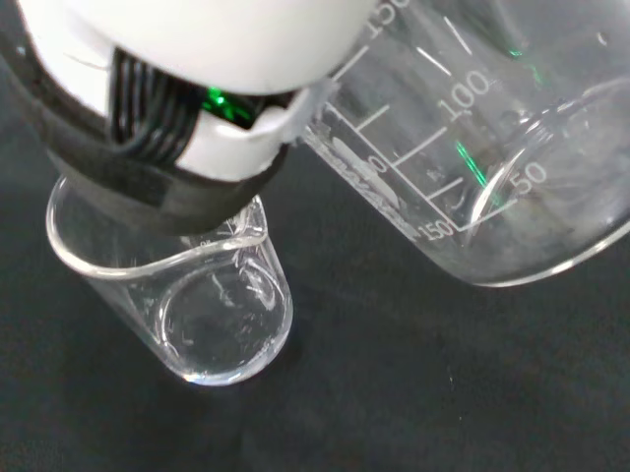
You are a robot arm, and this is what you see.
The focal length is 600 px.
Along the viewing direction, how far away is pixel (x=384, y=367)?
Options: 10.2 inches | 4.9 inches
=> 10.2 inches
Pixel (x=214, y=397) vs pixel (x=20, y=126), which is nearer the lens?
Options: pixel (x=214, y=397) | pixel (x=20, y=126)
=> pixel (x=214, y=397)
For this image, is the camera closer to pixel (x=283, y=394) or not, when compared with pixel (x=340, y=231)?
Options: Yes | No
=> Yes
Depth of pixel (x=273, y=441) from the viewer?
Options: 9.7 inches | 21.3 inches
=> 9.7 inches
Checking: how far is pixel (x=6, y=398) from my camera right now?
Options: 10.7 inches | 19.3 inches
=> 10.7 inches
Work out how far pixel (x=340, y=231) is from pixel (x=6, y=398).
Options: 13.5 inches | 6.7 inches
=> 6.7 inches
